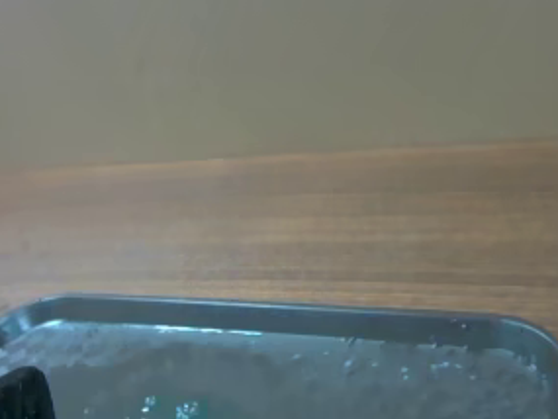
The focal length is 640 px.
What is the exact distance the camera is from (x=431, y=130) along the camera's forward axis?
0.608m

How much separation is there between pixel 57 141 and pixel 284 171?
308mm

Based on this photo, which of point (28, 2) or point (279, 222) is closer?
point (279, 222)

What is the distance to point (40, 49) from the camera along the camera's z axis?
72.9cm

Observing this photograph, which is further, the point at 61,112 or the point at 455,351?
the point at 61,112

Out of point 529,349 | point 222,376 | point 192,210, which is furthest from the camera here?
point 192,210

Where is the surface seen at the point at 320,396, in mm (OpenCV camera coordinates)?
(24, 103, 359)

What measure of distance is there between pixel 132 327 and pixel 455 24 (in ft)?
1.203

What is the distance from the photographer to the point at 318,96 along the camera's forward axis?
634 millimetres

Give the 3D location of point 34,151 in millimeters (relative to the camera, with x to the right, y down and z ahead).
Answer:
(-296, -72, 815)

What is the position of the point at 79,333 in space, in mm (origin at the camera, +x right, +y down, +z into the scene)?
(-139, 87, 477)

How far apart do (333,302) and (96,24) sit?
16.74 inches

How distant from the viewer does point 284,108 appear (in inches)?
25.80

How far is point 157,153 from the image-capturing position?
748mm

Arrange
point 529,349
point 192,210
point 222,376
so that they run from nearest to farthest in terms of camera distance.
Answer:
point 529,349 < point 222,376 < point 192,210

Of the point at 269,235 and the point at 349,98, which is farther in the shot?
the point at 349,98

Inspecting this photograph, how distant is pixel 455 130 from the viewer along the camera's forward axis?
0.600 meters

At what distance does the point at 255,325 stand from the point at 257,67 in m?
0.306

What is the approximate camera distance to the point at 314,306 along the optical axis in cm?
41.6

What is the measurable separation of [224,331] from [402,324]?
0.403ft

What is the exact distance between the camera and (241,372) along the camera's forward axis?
394 mm

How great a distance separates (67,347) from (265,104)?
311 mm

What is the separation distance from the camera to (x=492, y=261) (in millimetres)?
431
